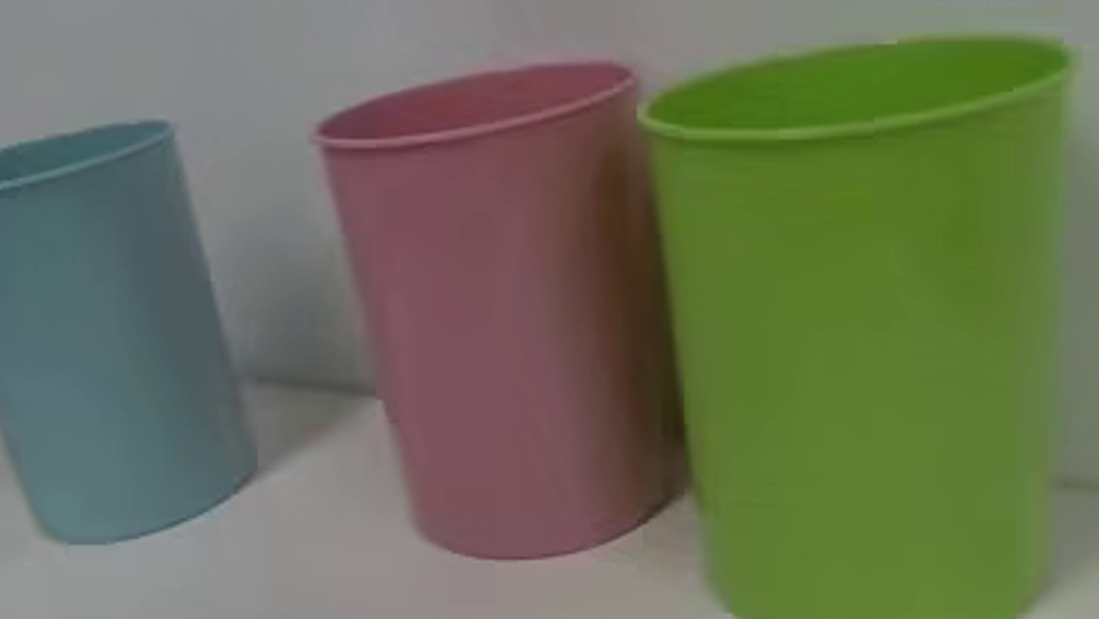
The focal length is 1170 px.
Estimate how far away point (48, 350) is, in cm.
62.9
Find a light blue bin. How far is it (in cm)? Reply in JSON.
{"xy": [90, 339], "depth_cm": 62.8}
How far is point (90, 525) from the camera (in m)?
0.680
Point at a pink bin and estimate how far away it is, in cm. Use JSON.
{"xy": [502, 321], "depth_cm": 51.9}
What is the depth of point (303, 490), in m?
0.718
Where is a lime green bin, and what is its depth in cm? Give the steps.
Position in the image: (875, 350)
Edge pixels: (681, 368), (1058, 334)
Apparent span = sqrt((1058 - 681)**2 + (368 - 334)**2) = 379 px
Real span ~ 13.7 cm
Depth = focal length * real span / apparent span = 1170 * 13.7 / 379 = 42.3 cm
